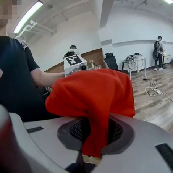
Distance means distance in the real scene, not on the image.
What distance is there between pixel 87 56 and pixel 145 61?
2341mm

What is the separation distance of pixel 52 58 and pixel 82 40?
157.1 cm

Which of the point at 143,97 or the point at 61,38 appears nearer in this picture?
the point at 143,97

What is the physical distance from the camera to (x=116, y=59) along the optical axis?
1.940m

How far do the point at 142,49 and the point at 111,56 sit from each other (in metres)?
1.573

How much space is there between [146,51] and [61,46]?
3.818 m

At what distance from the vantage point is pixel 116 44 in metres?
1.681

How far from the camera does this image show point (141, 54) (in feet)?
5.154

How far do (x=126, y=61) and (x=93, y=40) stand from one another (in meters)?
1.468

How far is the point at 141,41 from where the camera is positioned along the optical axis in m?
1.308

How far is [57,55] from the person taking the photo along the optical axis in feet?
7.597

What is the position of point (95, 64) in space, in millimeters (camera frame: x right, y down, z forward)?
(379, -969, 2387)

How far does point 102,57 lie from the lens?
2.203 meters

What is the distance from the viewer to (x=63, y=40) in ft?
6.455

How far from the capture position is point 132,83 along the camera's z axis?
1.628 m

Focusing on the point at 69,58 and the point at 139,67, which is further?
the point at 139,67

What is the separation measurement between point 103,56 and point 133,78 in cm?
156.4

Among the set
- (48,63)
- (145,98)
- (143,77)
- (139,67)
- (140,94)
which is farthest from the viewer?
(48,63)

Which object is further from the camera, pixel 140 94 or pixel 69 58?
pixel 140 94

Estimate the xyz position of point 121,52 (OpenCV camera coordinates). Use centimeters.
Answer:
(134.3, -134.2, 178.5)

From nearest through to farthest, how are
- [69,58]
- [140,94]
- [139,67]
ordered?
[69,58]
[140,94]
[139,67]

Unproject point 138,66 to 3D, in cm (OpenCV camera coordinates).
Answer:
(236.9, -93.8, 190.3)

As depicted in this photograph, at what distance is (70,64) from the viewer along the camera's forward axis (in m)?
0.214
